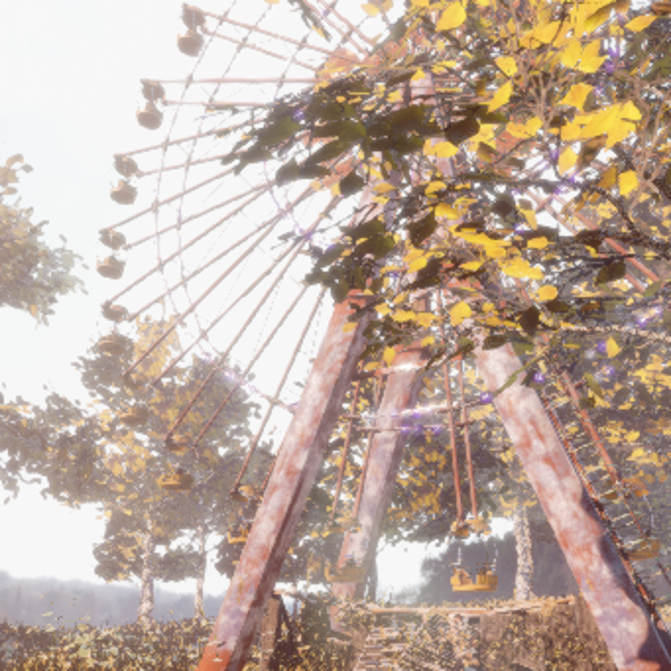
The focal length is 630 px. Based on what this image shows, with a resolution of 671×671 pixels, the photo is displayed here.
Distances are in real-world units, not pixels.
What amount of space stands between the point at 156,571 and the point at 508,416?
5552 cm

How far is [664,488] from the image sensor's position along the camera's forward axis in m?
75.7

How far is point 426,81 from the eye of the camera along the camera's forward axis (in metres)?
30.5

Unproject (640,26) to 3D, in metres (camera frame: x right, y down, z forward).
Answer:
(2.99, -2.93, 7.00)

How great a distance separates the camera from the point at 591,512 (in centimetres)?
1793

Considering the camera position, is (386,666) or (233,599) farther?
(233,599)

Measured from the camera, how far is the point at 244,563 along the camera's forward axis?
882 inches

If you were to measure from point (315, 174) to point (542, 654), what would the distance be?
1724 cm

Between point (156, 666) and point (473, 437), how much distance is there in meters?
22.9

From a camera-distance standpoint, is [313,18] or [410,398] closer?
[313,18]

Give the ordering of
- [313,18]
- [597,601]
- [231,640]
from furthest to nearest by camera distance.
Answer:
[231,640]
[597,601]
[313,18]

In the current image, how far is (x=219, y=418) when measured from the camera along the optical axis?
66286 millimetres

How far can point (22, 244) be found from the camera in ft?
146

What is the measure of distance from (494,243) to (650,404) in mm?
41039

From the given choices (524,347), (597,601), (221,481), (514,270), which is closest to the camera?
(514,270)

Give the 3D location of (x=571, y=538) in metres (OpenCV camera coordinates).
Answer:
(6.79, 5.94, 17.71)

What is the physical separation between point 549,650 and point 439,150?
1563cm

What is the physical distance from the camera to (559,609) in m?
19.2

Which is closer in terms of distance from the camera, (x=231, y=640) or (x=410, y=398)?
(x=231, y=640)

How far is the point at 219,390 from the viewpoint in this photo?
63.3 m

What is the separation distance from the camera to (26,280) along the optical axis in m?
46.8

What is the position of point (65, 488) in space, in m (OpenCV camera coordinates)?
(-25.73, 14.82, 57.20)

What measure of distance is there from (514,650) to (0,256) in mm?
40542
